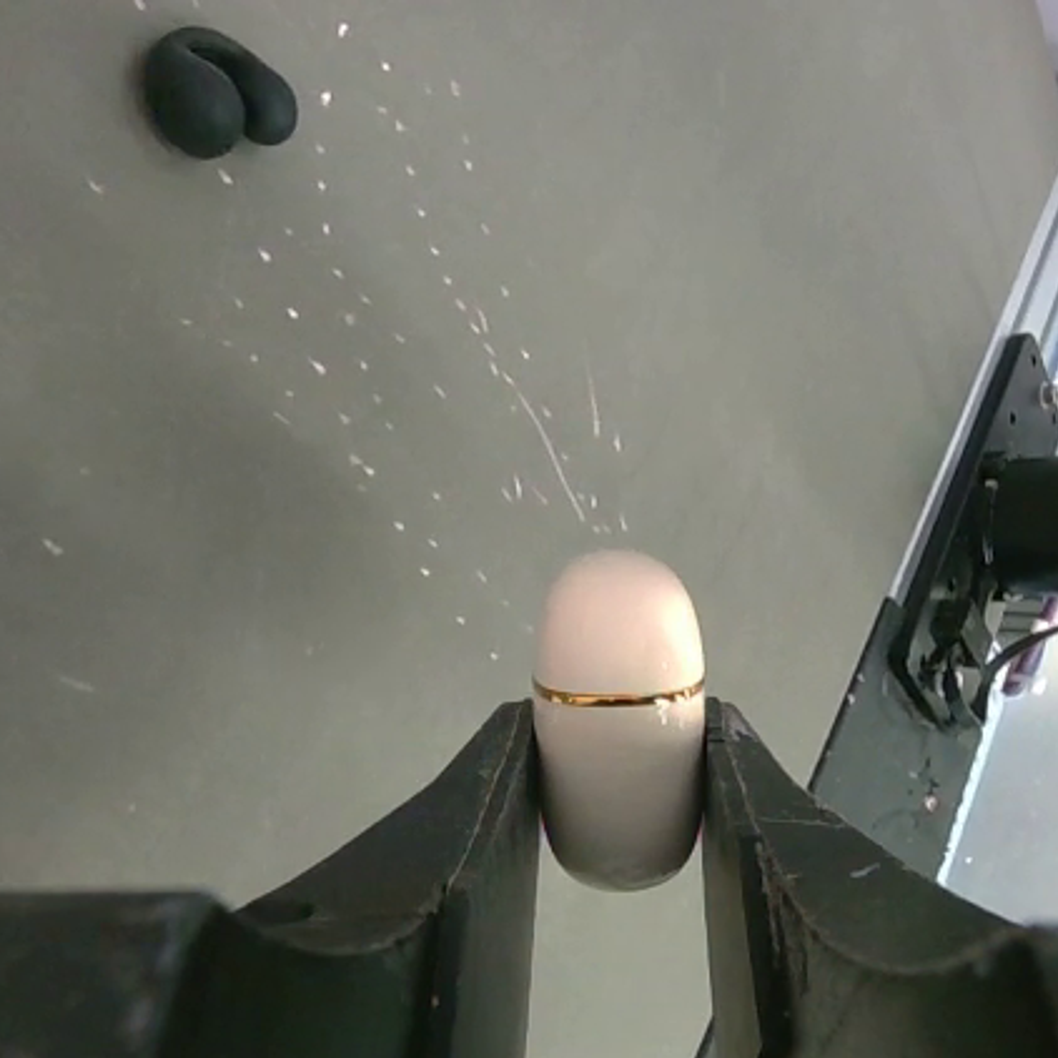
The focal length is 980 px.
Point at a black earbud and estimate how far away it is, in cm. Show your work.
Location: (214, 94)
Endpoints: (146, 104), (278, 76)
Span in pixels = √((278 - 146)² + (104 - 76)²) = 135 px
True span ≈ 2.5 cm
Depth = focal length · true span / span in pixels = 980 · 2.5 / 135 = 18.1 cm
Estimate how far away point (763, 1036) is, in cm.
7.3
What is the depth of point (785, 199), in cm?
33.1
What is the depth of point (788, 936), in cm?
7.0
